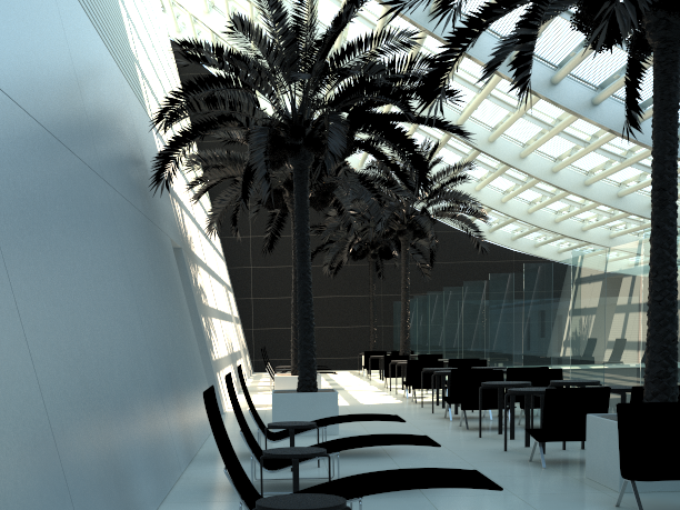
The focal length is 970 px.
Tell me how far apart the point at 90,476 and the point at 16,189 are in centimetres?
192

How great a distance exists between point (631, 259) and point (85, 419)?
366 inches

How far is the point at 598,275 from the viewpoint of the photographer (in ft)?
48.4

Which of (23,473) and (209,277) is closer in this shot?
(23,473)

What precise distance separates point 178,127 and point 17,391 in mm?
24811

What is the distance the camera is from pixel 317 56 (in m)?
14.8

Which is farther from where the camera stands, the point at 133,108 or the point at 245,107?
the point at 133,108

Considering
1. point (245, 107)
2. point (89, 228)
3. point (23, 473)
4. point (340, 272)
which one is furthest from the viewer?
point (340, 272)

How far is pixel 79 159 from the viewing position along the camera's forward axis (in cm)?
937

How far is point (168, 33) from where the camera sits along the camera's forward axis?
1561 inches

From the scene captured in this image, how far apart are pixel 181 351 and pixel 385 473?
7.12 metres

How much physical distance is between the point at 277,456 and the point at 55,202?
2704mm

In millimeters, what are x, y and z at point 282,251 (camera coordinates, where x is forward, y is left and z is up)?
(39777, 2309, 104)

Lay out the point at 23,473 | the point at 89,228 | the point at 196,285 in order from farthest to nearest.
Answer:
the point at 196,285
the point at 89,228
the point at 23,473

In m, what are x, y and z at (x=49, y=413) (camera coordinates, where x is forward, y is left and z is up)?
(5.57, 1.71, -0.91)

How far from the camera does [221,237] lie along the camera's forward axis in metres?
39.7

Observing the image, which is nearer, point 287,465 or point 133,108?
point 287,465

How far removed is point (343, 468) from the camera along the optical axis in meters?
10.7

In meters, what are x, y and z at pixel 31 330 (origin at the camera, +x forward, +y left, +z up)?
(5.74, 1.84, -0.44)

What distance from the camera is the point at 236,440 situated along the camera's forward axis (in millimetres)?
13840

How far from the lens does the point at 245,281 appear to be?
3958 centimetres

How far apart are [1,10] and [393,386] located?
20.7m

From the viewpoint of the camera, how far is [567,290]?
16674mm
